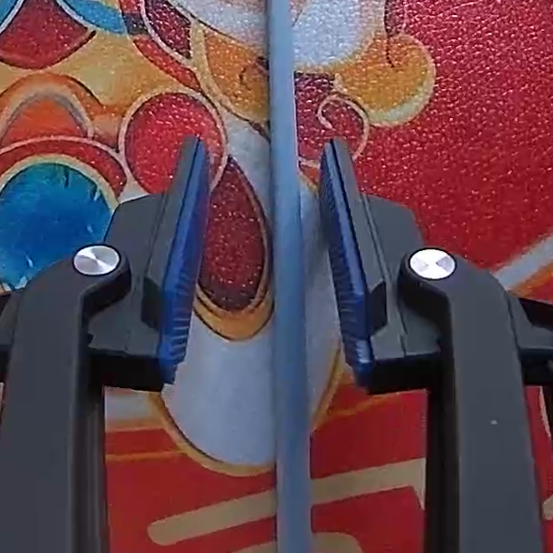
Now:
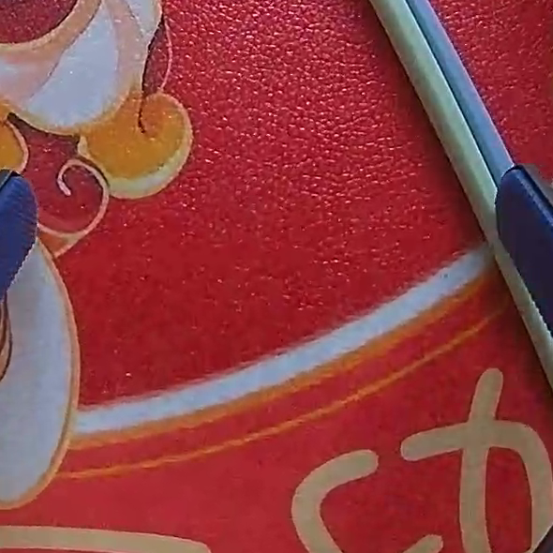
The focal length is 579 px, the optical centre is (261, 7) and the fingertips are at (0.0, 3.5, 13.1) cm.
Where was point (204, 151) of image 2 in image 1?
[446, 81]
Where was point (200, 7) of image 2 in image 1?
out of view
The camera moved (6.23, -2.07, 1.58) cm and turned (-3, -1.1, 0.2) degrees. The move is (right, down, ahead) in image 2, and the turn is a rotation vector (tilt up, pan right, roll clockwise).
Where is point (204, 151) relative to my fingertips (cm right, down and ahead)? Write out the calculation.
Match in image 1: (446, 81)
Lens distortion: small
With the camera's turn undone = (446, 81) rotated by (3, 1.1, -0.2) degrees = (458, 50)
Shift in x = 458 - 204 = 254 px
Pixels from centre = 458 - 261 = 197 px
Depth = (focal length * move right - pixels from centre * move ahead) / shift = (579 * 6.23 - 197 * 1.58) / 254 = (3607.17 - 311.26) / 254 = 3295.91 / 254 = 13.0 cm
Right of the camera = (x - centre x) * depth / focal length = (204 - 261) * 13.0 / 579 = -1.3 cm
Down from the camera = (y - centre y) * depth / focal length = (151 - 7) * 13.0 / 579 = 3.2 cm
From the fingertips = (right, down, depth) - fingertips = (-1.3, 3.2, 13.0) - (0.0, 3.5, 13.1) = (-1.3, -0.3, -0.1) cm
Would closing now pinch that exact spot? yes
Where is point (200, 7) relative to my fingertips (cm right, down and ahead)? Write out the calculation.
Match in image 1: out of view, so can't triangulate
Estimated depth ~ 13.9 cm
Right of the camera = (x - centre x) * depth / focal length = (200 - 261) * 13.9 / 579 = -1.5 cm
Down from the camera = (y - centre y) * depth / focal length = (7 - 7) * 13.9 / 579 = 0.0 cm
From the fingertips = (right, down, depth) - fingertips = (-1.5, 0.0, 13.9) - (0.0, 3.5, 13.1) = (-1.5, -3.5, 0.8) cm
Would closing now pinch that exact spot? no
